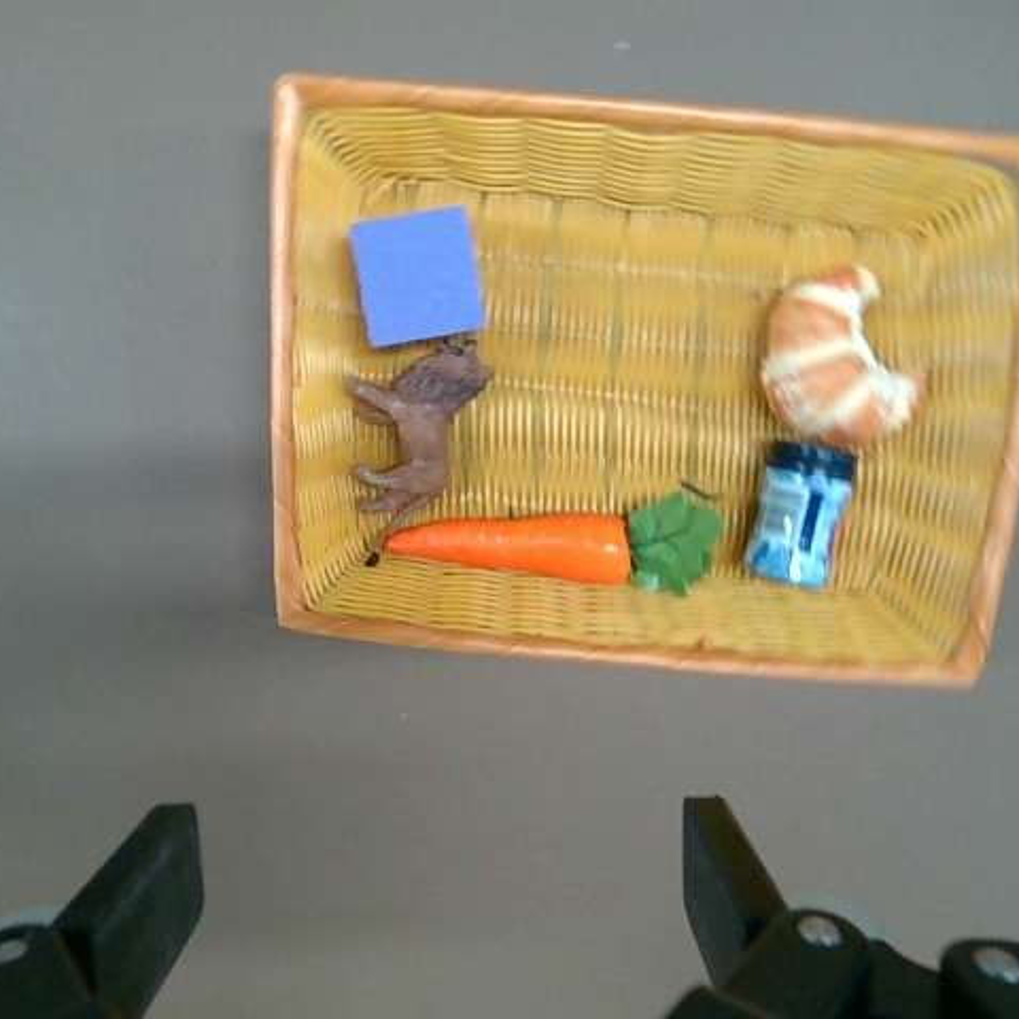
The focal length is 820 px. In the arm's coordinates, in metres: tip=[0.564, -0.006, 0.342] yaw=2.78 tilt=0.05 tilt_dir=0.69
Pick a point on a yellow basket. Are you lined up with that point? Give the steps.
Yellow basket: at (644, 228)
Spot straight below the gripper: (488, 528)
Gap right in the picture: about 0.090 m
Gap up in the picture: about 0.170 m
Picture right, in the arm's axes = (cos(yaw), sin(yaw)) = (cos(2.78), sin(2.78)) = (-0.935, 0.354)
Picture up, in the arm's axes = (-sin(yaw), cos(yaw)) = (-0.354, -0.935)
Move = gap right * picture right + gap up * picture up = 0.090 * (-0.935, 0.354) + 0.170 * (-0.354, -0.935) = (-0.144, -0.127) m
New position = tip + move = (0.564, -0.006) + (-0.144, -0.127) = (0.420, -0.133) m
Length of the move = sqrt((-0.144)^2 + (-0.127)^2) = 0.192 m
Lined up (within 0.02 m)? 0.192 >= 0.02, so no
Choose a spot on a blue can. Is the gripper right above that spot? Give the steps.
Blue can: at (807, 482)
Spot straight below the gripper: (488, 528)
Gap right in the picture: about 0.175 m
Gap up in the picture: about 0.028 m
Picture right, in the arm's axes = (cos(yaw), sin(yaw)) = (cos(2.78), sin(2.78)) = (-0.935, 0.354)
Picture up, in the arm's axes = (-sin(yaw), cos(yaw)) = (-0.354, -0.935)
Move = gap right * picture right + gap up * picture up = 0.175 * (-0.935, 0.354) + 0.028 * (-0.354, -0.935) = (-0.174, 0.036) m
New position = tip + move = (0.564, -0.006) + (-0.174, 0.036) = (0.390, 0.030) m
Length of the move = sqrt((-0.174)^2 + 0.036^2) = 0.178 m
Lined up (within 0.02 m)? 0.178 >= 0.02, so no
